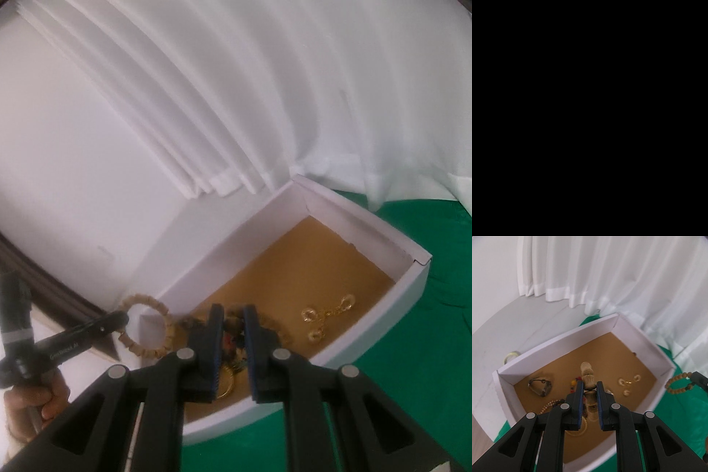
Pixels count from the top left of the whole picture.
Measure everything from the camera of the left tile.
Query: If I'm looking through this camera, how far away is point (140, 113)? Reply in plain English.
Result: From the viewpoint of this photo, point (140, 113) is 66.1 centimeters away.
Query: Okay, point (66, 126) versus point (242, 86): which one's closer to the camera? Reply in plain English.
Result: Checking point (66, 126) against point (242, 86), the one with less depth is point (242, 86).
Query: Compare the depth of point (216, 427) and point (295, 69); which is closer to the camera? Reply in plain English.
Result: Between point (216, 427) and point (295, 69), the lens is nearest to point (216, 427).
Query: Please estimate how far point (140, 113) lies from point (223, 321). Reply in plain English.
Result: From point (140, 113) to point (223, 321) it is 81.3 centimeters.
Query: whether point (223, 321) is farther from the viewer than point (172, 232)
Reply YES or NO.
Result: NO.
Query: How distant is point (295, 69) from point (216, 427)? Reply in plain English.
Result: Measured in 3D, the distance from point (216, 427) to point (295, 69) is 58.2 centimeters.
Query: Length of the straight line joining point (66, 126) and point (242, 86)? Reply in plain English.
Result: The estimated distance from point (242, 86) to point (66, 126) is 72.5 centimeters.
